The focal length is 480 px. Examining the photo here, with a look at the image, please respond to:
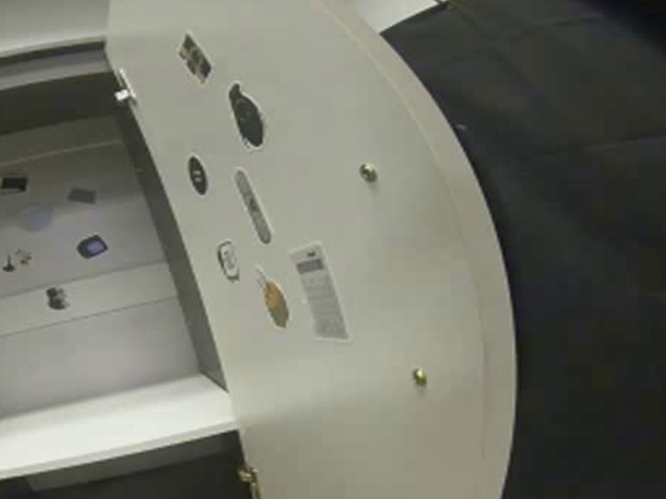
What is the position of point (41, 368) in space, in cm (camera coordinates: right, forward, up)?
(-53.7, 71.5, -24.2)

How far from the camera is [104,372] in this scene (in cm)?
78.6

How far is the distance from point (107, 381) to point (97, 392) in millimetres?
34

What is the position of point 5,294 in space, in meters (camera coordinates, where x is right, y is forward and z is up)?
(-0.581, 0.683, -0.071)

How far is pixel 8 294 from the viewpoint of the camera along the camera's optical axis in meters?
0.687

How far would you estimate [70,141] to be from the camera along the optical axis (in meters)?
0.795

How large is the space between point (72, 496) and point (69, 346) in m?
0.353

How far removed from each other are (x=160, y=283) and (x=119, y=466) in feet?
1.483

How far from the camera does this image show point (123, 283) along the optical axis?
2.713ft

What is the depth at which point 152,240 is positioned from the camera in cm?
87.2

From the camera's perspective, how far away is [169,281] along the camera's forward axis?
882 mm

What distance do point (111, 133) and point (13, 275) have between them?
38.1cm

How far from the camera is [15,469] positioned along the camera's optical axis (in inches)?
15.93

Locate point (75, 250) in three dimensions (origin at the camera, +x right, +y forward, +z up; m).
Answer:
(-0.473, 0.777, 0.012)

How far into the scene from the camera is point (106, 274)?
2.650 ft

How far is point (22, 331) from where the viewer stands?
69.8 cm
